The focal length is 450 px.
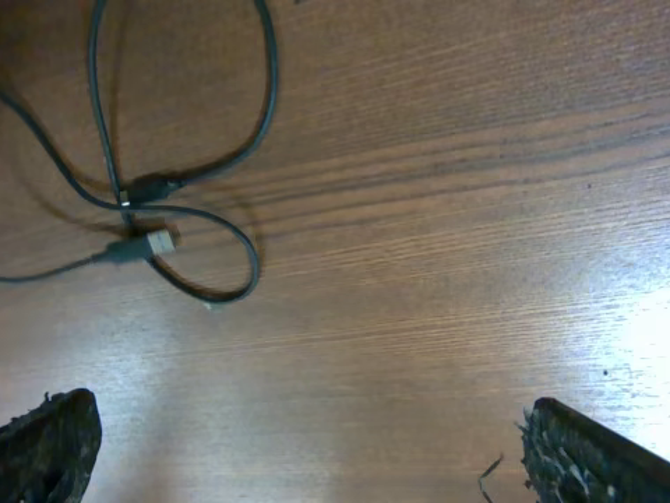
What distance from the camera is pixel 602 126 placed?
20.7cm

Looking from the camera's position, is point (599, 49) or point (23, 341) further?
point (23, 341)

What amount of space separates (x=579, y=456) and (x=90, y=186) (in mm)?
273

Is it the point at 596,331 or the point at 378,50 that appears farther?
the point at 596,331

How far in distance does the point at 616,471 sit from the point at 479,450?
235 millimetres

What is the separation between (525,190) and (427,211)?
0.155 ft

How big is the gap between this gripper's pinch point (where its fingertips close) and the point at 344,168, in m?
0.159

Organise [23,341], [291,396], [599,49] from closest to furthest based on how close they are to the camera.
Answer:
[599,49]
[291,396]
[23,341]

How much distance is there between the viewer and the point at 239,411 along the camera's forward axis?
305 mm

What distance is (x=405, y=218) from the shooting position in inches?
9.36

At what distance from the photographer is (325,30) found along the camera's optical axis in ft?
0.695

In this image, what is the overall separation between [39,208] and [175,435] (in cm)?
18.1

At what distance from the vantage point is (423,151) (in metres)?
0.224

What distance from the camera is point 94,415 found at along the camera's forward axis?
3.58 inches

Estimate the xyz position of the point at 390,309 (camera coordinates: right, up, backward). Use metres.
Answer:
(0.031, -0.033, -0.258)

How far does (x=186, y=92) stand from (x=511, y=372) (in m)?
0.234

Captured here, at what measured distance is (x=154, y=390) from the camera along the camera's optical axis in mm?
312

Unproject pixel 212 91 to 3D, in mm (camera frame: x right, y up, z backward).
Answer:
(-63, 82, -231)

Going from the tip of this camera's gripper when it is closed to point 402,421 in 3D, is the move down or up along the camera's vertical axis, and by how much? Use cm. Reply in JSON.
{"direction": "down", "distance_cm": 7.1}

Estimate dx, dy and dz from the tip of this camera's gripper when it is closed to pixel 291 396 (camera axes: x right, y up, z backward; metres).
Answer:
(-0.025, -0.059, -0.198)

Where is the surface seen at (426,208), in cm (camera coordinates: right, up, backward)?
(4.7, 2.2, -23.4)

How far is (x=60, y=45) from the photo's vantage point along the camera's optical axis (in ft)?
0.773

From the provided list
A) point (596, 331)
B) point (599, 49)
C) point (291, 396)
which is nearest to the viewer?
point (599, 49)

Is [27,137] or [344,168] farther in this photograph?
[27,137]

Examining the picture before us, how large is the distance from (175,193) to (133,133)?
0.130ft

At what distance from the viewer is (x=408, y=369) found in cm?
27.0

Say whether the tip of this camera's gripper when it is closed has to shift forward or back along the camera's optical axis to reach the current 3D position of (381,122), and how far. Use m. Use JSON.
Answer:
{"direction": "forward", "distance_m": 0.128}
